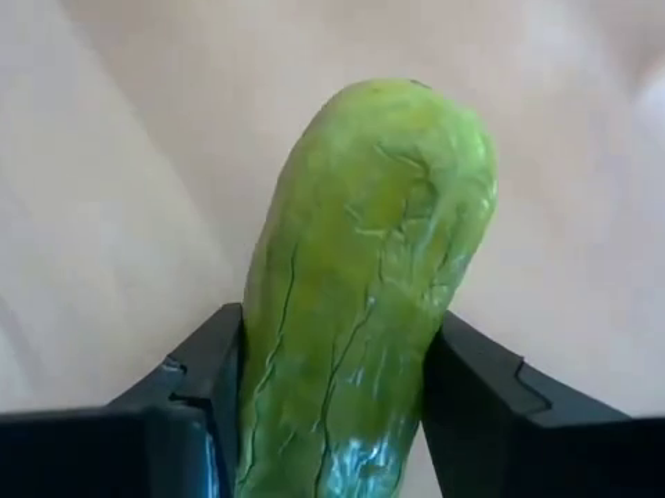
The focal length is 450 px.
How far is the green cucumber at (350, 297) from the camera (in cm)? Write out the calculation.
Physical size ~ 3.8 cm
Edge pixels: (251, 263), (440, 328)
Apparent size = sqrt((440 - 251)**2 + (328 - 263)**2) = 200 px
Depth = focal length * physical size / apparent size = 450 * 3.8 / 200 = 8.6 cm
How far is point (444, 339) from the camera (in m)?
0.084
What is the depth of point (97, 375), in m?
0.136
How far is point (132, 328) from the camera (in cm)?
13.7
